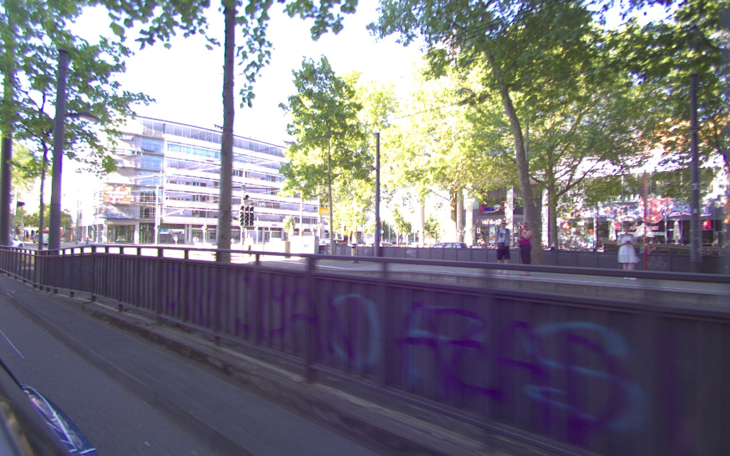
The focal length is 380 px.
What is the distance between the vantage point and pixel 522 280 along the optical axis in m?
11.3

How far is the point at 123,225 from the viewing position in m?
77.8

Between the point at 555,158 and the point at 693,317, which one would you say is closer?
the point at 693,317

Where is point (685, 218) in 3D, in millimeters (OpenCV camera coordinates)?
(38495, -1088, 46544)

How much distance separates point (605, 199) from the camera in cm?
3588

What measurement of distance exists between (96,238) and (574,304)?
90.2 meters

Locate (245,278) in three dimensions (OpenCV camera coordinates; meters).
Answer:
(-4.44, 1.82, 14.24)

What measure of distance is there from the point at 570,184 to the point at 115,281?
1280 inches

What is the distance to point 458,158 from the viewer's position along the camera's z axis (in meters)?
30.5

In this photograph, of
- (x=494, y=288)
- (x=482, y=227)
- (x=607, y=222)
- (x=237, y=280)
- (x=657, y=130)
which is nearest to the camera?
(x=494, y=288)

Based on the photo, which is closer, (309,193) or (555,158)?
(309,193)

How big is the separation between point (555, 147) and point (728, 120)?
36.3 ft

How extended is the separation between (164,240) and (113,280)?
3256 inches

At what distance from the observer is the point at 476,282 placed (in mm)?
12185

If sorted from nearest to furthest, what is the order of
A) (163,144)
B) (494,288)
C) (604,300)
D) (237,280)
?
(604,300) → (494,288) → (237,280) → (163,144)

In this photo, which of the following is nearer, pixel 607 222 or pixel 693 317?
pixel 693 317

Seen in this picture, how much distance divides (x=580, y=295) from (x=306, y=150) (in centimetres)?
1784

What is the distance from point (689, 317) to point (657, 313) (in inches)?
20.4

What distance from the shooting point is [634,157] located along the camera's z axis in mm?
32097

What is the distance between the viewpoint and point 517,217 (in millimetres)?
55090

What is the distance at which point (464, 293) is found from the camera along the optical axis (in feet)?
35.2

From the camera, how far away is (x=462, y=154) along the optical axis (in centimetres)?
3197

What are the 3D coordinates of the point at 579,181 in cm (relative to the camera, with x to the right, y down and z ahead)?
(1744, -368, 3139)
